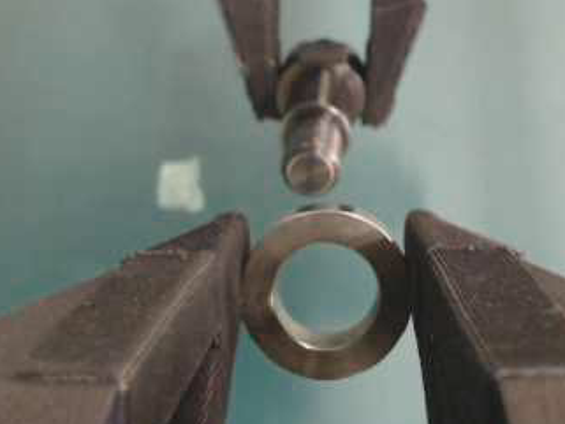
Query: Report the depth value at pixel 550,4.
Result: ~326 millimetres
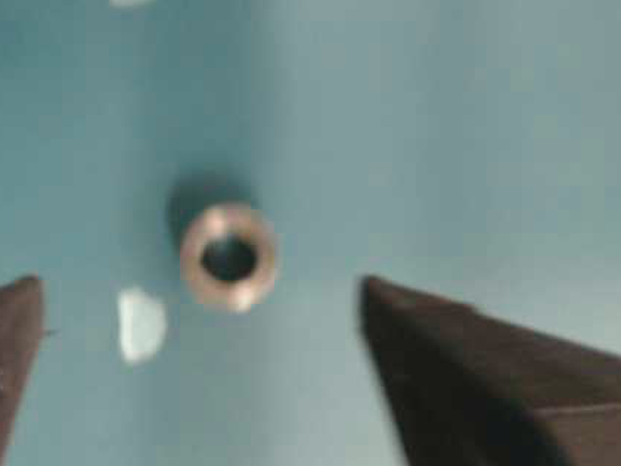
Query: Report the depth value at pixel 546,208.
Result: ~242 millimetres
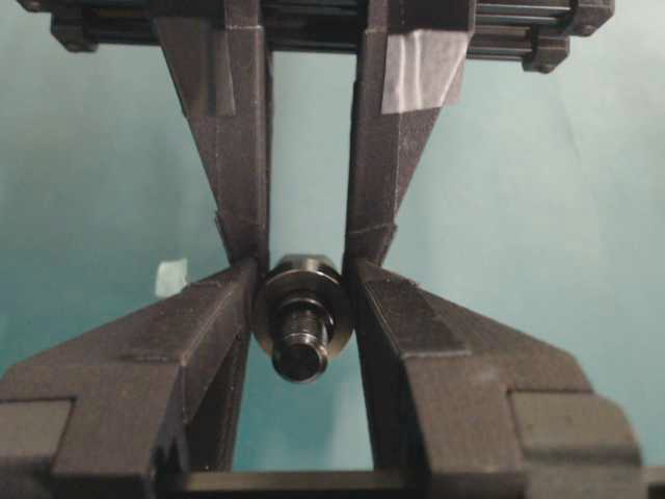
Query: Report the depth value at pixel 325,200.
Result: ~252 millimetres
